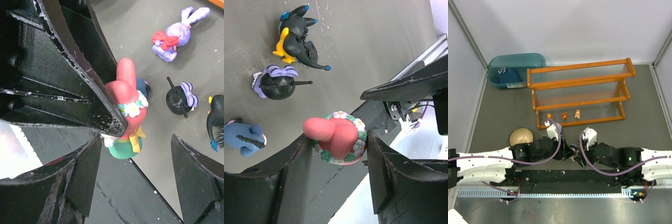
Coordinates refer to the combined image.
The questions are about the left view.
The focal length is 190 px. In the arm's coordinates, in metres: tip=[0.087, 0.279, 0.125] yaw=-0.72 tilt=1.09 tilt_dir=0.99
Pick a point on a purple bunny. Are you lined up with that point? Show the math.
Purple bunny: pixel (171, 35)
Going straight down, the gripper lands at: (137, 140)
Gap right in the image ≈ 0.027 m
Gap up in the image ≈ 0.143 m
Image right, in the arm's axes = (cos(yaw), sin(yaw)) = (cos(-0.72), sin(-0.72)) = (0.752, -0.659)
Image up, in the arm's axes = (-sin(yaw), cos(yaw)) = (0.659, 0.752)
Move = gap right * image right + gap up * image up = 0.027 * (0.752, -0.659) + 0.143 * (0.659, 0.752) = (0.115, 0.090) m
New position = tip + move = (0.087, 0.279) + (0.115, 0.090) = (0.202, 0.369) m
Length of the move = sqrt(0.115^2 + 0.090^2) = 0.146 m
Lined up (within 0.02 m)? 0.146 >= 0.02, so no
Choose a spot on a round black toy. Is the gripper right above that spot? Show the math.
Round black toy: pixel (179, 99)
Going straight down, the gripper lands at: (137, 140)
Gap right in the image ≈ 0.034 m
Gap up in the image ≈ 0.050 m
Image right, in the arm's axes = (cos(yaw), sin(yaw)) = (cos(-0.72), sin(-0.72)) = (0.752, -0.659)
Image up, in the arm's axes = (-sin(yaw), cos(yaw)) = (0.659, 0.752)
Move = gap right * image right + gap up * image up = 0.034 * (0.752, -0.659) + 0.050 * (0.659, 0.752) = (0.059, 0.015) m
New position = tip + move = (0.087, 0.279) + (0.059, 0.015) = (0.146, 0.294) m
Length of the move = sqrt(0.059^2 + 0.015^2) = 0.061 m
Lined up (within 0.02 m)? 0.061 >= 0.02, so no
